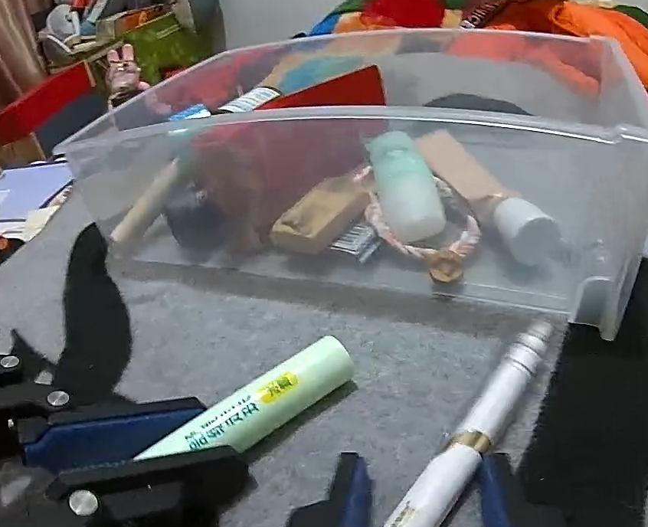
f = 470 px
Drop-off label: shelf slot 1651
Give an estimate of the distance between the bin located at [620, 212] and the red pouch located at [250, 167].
Approximately 12.0 centimeters.
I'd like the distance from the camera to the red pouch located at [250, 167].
About 16.5 centimeters from the camera.
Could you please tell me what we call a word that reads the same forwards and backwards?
A palindrome
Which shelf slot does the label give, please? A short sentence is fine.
The label gives shelf slot 1651.
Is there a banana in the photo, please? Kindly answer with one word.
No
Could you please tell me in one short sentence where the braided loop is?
The braided loop is inside the clear plastic box.
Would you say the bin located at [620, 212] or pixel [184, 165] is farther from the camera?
Pixel [184, 165] is the farther one.
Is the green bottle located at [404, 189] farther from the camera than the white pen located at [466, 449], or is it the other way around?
I think the green bottle.
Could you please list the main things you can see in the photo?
I can see a clear plastic box holding small items, a pale green tube, a white pen-like object, black and blue gripper jaws, and colourful fabric in the background.
